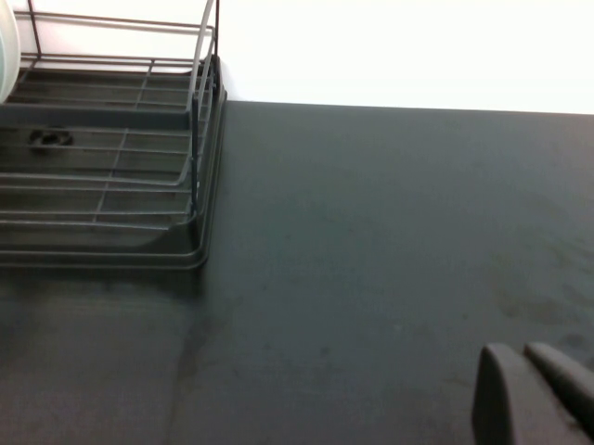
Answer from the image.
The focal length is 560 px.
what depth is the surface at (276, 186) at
50.7 centimetres

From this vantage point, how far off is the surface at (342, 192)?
50.7 centimetres

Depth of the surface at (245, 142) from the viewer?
55.6 centimetres

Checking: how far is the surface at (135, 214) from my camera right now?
45.2 centimetres

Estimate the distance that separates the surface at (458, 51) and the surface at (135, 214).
40.0 centimetres

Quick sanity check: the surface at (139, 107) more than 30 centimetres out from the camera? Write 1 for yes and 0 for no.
1

